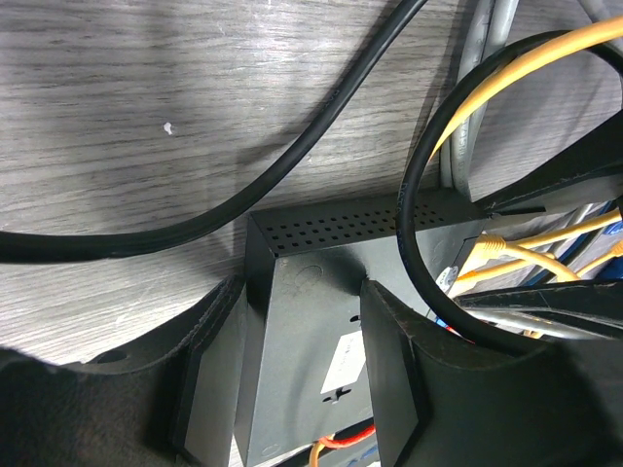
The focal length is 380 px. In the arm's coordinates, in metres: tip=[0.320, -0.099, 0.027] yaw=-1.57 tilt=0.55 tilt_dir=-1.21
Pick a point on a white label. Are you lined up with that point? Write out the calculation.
White label: pixel (348, 357)
Spot straight below the gripper: (303, 282)
Offset right in the image ≈ 0.016 m
Offset up in the image ≈ -0.049 m
Image right, in the arm's axes = (cos(yaw), sin(yaw)) = (cos(-1.57), sin(-1.57)) = (0.001, -1.000)
Image up, in the arm's axes = (-sin(yaw), cos(yaw)) = (1.000, 0.001)
Move = offset right * image right + offset up * image up = 0.016 * (0.001, -1.000) + (-0.049) * (1.000, 0.001) = (-0.049, -0.016) m
Target = tip + move = (0.320, -0.099) + (-0.049, -0.016) = (0.271, -0.115) m
Length of the move = sqrt((-0.049)^2 + (-0.016)^2) = 0.052 m
Lined up (within 0.02 m)? 0.052 >= 0.02, so no
